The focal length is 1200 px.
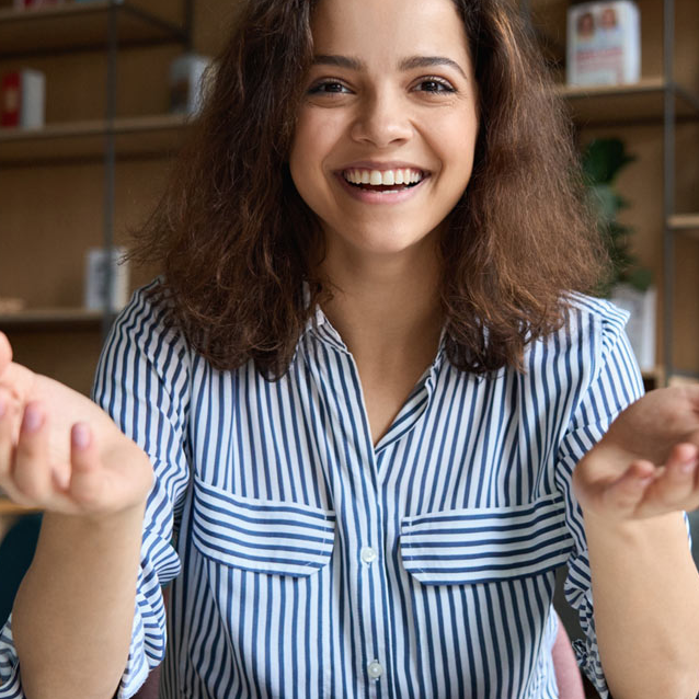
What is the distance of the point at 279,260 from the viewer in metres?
1.20

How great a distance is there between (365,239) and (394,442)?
7.6 inches

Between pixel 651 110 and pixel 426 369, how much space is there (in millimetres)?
2220

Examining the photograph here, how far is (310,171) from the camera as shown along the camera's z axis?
1.11 meters

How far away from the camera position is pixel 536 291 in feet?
3.81

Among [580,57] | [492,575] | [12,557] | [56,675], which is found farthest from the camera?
[580,57]

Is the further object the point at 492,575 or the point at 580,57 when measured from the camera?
the point at 580,57

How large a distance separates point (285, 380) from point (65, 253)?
2.85 metres

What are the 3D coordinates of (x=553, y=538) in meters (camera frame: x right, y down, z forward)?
(0.19, 0.17, 1.10)

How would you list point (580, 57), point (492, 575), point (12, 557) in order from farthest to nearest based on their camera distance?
point (580, 57) → point (12, 557) → point (492, 575)

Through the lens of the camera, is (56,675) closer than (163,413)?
Yes

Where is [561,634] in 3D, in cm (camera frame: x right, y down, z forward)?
(22, 30, 128)

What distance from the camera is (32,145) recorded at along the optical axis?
3.67 meters

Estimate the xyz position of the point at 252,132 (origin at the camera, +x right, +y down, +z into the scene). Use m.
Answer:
(-0.09, -0.21, 1.16)

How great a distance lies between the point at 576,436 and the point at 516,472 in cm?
8

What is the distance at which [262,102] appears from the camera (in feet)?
3.73

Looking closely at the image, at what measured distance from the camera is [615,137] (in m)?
3.22

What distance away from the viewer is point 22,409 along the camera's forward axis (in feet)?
2.44

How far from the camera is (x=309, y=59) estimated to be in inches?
43.4

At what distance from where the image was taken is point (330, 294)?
1.18m

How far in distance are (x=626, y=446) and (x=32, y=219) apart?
133 inches

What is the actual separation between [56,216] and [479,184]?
2.92m

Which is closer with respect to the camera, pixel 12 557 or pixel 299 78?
pixel 299 78
